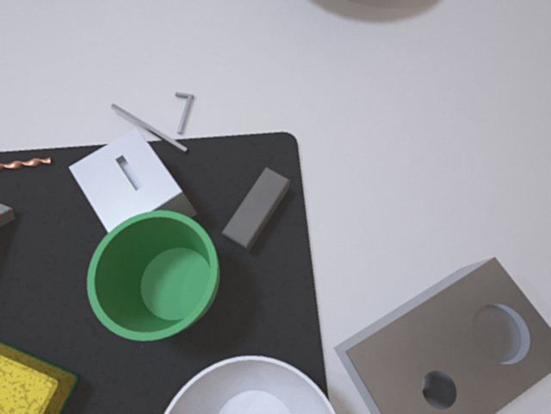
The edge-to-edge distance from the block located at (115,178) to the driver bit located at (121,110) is 0.015 metres.
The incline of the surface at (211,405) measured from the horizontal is 56°.
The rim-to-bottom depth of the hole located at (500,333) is 0.007 metres.
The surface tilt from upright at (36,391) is 90°.
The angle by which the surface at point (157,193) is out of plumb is 90°.
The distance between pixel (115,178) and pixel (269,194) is 0.108 metres.
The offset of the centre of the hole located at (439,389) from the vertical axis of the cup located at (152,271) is 0.178 metres.
